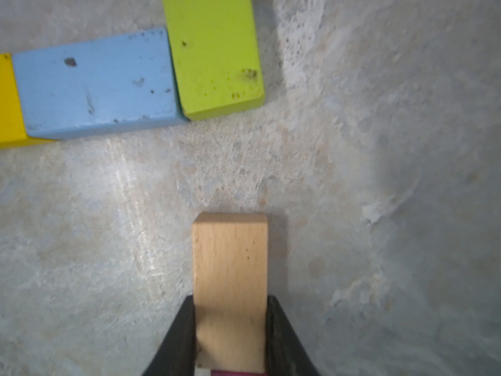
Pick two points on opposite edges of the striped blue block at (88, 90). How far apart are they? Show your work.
Actual size ≈ 6.1 cm
Opposite edges: (20, 102), (174, 75)
Size in pixels = √((174 - 20)² + (102 - 75)²) = 156 px
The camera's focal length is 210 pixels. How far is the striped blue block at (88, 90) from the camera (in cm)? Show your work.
Depth = focal length × actual size / size in pixels = 210 × 6.1 / 156 = 8.2 cm
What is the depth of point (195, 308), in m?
0.09
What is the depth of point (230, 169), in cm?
9.4
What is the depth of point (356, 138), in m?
0.09
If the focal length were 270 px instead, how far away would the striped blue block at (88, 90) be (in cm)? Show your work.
Depth = focal length × actual size / size in pixels = 270 × 6.1 / 156 = 10.6 cm
